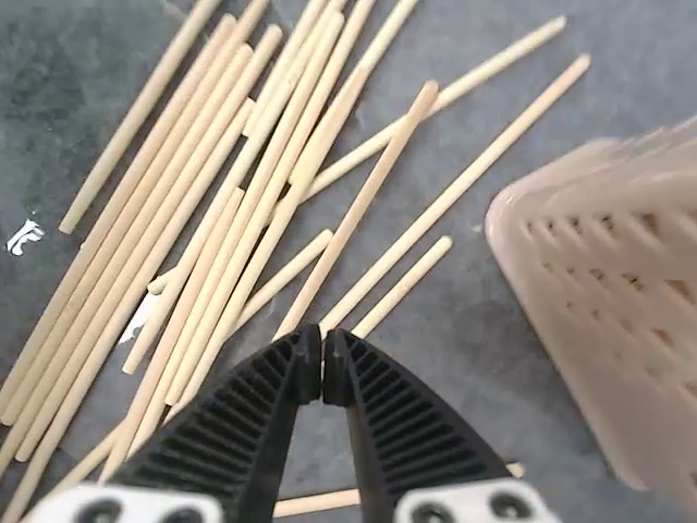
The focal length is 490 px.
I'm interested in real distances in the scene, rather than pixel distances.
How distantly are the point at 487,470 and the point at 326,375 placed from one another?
5.3 cm

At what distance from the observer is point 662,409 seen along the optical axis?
0.469ft

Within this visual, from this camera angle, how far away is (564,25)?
0.657 feet

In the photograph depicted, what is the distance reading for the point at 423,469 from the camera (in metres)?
0.084

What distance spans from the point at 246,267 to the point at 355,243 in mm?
45

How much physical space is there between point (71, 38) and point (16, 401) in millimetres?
141

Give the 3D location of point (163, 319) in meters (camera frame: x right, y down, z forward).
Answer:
(-0.076, 0.023, 0.192)

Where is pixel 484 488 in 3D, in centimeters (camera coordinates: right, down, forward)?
(2.0, 3.5, 7.7)

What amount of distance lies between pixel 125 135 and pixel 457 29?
0.449 feet

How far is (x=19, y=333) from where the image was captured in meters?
0.190

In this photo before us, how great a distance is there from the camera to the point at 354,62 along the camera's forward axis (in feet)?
0.641

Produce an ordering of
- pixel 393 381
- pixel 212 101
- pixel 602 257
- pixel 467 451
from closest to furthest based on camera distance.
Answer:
pixel 467 451 < pixel 393 381 < pixel 602 257 < pixel 212 101

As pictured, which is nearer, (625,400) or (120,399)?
(625,400)

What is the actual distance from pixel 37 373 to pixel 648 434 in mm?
221

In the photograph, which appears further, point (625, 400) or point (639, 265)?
point (625, 400)

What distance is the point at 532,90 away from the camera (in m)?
0.200

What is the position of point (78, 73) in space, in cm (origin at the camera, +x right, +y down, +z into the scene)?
(-10.7, -7.2, 18.8)

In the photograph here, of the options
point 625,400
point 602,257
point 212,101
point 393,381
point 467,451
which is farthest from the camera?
point 212,101

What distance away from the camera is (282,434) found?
0.341 ft

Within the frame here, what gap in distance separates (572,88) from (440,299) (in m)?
0.101

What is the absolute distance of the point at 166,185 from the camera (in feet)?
0.624

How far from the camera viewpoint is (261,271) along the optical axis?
19.6cm

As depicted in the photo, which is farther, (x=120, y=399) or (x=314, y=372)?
(x=120, y=399)
